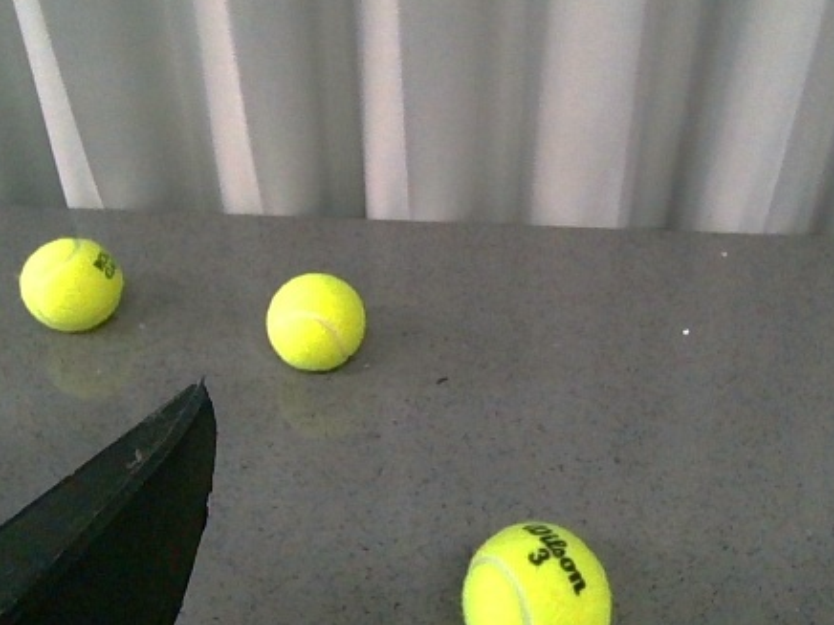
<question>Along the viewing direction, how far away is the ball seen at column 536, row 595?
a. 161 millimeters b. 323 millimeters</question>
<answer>b</answer>
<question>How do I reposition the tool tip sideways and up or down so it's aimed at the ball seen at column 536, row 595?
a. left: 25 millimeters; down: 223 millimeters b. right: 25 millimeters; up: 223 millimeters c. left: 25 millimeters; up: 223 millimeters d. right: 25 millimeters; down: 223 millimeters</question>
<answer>d</answer>
